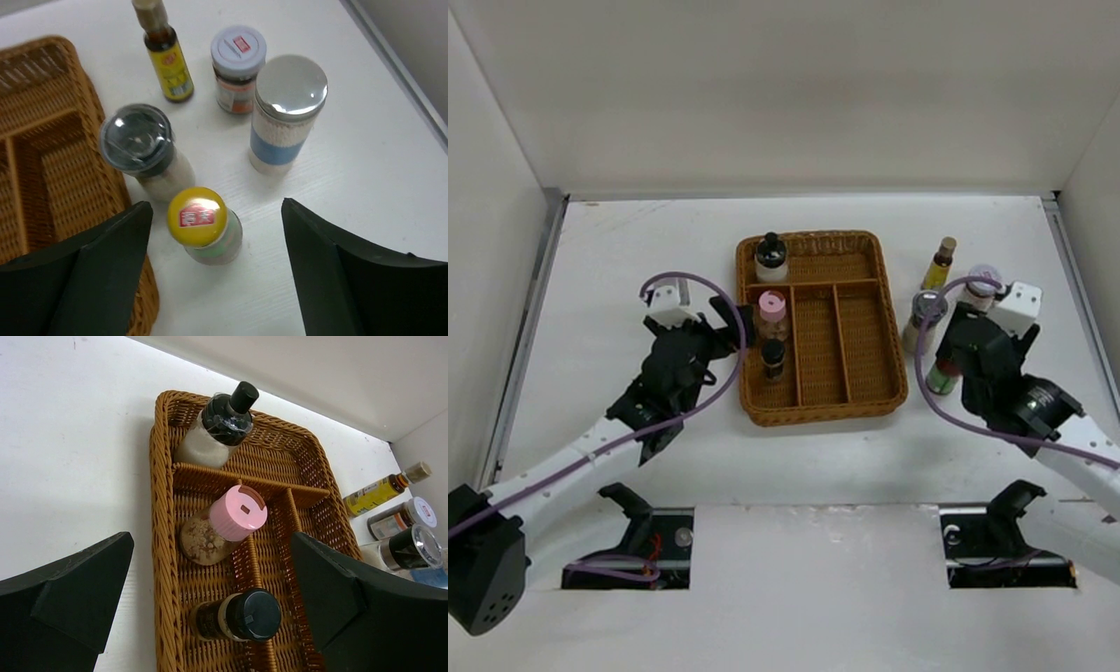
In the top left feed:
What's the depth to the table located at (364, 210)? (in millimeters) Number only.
331
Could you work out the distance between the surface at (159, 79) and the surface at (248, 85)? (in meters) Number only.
0.115
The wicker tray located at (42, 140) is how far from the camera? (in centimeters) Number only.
34.7
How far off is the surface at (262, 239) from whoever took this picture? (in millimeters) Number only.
325
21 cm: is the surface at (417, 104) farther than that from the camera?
Yep.
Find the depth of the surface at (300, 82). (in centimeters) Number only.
21.7
